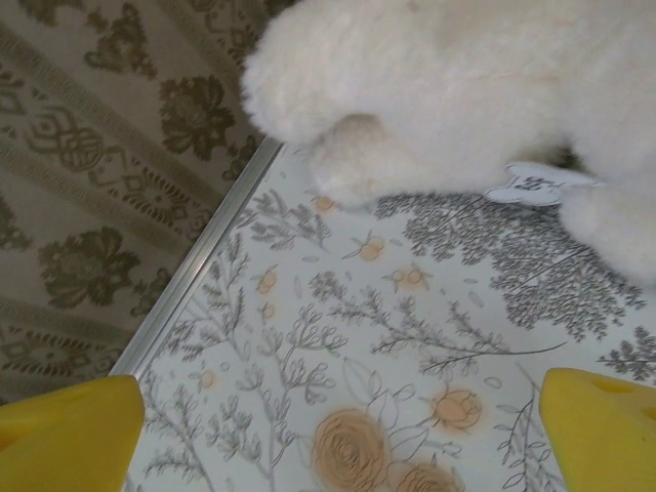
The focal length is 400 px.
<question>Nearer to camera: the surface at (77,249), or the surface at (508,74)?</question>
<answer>The surface at (508,74)</answer>
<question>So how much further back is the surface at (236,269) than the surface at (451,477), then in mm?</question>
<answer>Roughly 91 mm</answer>
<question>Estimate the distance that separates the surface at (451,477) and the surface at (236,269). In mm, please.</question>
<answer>Roughly 170 mm</answer>
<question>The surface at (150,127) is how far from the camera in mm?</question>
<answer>Roughly 287 mm</answer>
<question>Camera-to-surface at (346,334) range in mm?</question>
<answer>Roughly 215 mm</answer>
